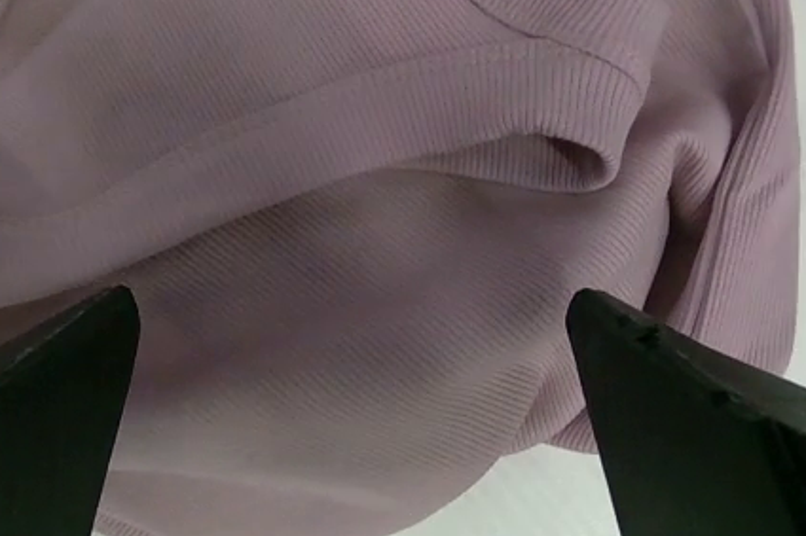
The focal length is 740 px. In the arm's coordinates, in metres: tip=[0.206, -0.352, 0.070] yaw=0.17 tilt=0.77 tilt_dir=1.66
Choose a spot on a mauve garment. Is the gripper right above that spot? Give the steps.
Mauve garment: pixel (439, 69)
Spot straight below the gripper: (353, 294)
Error right in the image ~ 0.019 m
Error up in the image ~ 0.051 m
Image right, in the arm's axes = (cos(yaw), sin(yaw)) = (cos(0.17), sin(0.17)) = (0.986, 0.169)
Image up, in the arm's axes = (-sin(yaw), cos(yaw)) = (-0.169, 0.986)
Move = error right * image right + error up * image up = 0.019 * (0.986, 0.169) + 0.051 * (-0.169, 0.986) = (0.010, 0.053) m
Goal = tip + move = (0.206, -0.352) + (0.010, 0.053) = (0.216, -0.299) m
Length of the move = sqrt(0.010**2 + 0.053**2) = 0.054 m
Lined up (within 0.02 m)? 0.054 >= 0.02, so no
